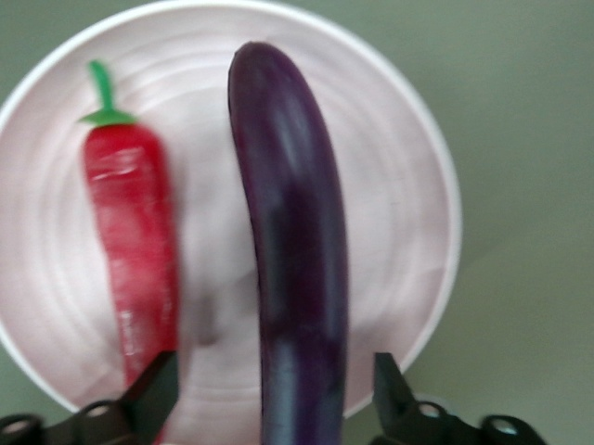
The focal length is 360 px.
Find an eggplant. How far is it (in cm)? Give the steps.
Position in the image: (292, 251)
Edge pixels: (254, 247), (346, 238)
Size in the image = sqrt((346 - 254)**2 + (247 - 238)**2) = 92 px
True size ~ 3.5 cm
Depth = focal length * true size / size in the image = 360 * 3.5 / 92 = 13.7 cm
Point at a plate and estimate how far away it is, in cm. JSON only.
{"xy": [423, 177], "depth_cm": 17.1}
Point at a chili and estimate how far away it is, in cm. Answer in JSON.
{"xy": [130, 240], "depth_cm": 14.6}
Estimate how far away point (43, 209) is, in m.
0.146
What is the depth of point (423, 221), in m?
0.174
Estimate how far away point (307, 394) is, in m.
0.135
